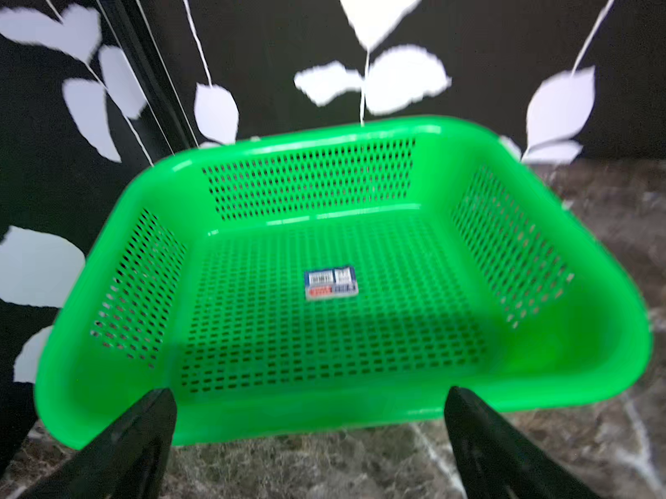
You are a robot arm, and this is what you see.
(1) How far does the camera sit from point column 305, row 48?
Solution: Roughly 34 cm
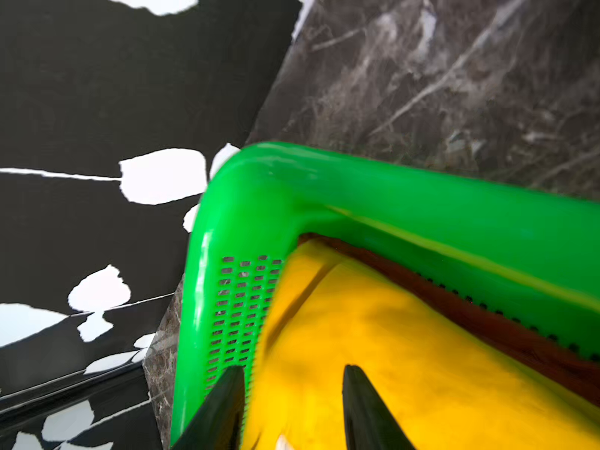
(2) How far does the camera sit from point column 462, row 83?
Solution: Roughly 14 cm
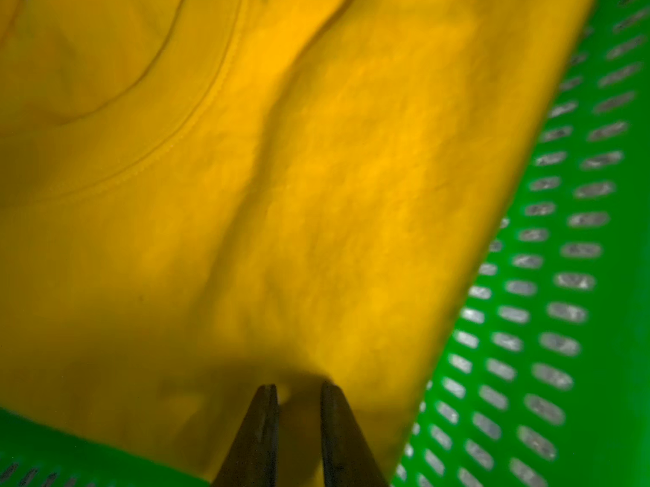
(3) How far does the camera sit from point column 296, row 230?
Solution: Roughly 9 cm
